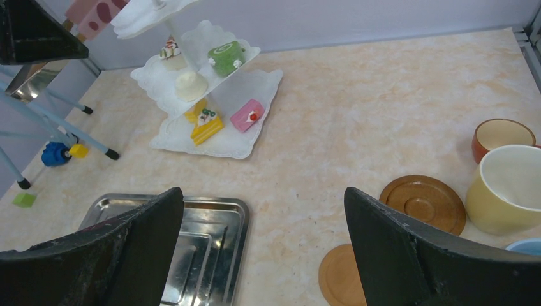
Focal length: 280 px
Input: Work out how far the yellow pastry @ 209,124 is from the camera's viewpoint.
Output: 56.8 centimeters, roughly.
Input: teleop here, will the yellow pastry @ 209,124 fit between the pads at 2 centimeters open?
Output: No.
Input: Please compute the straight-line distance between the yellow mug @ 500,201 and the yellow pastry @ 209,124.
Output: Close to 47.7 centimeters.
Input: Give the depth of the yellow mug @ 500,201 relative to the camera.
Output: I'd estimate 29.2 centimeters.
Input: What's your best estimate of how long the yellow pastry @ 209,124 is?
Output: About 6.5 centimeters.
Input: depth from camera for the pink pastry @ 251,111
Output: Roughly 55.0 centimeters from the viewpoint.
